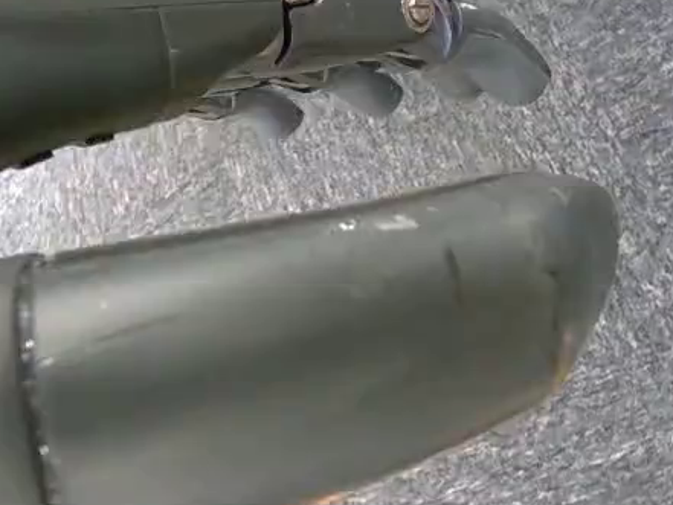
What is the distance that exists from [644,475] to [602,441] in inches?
1.68

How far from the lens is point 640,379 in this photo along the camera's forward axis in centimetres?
55.2

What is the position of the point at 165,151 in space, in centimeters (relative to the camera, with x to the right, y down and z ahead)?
(-23.4, -14.0, 92.6)

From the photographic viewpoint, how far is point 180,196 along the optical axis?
2.934ft

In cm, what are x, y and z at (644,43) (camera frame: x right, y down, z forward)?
(29.1, -19.7, 59.6)

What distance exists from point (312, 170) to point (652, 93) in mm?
379

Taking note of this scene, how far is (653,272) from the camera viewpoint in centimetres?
55.9

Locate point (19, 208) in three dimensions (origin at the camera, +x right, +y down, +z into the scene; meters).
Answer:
(-0.508, -0.071, 1.091)

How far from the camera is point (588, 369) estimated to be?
1.896 feet

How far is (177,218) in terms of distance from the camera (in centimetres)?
88.9

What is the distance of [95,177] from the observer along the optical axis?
99.8 centimetres

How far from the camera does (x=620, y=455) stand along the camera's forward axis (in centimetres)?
55.1

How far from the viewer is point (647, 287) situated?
0.560m

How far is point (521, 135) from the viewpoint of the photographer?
0.648m
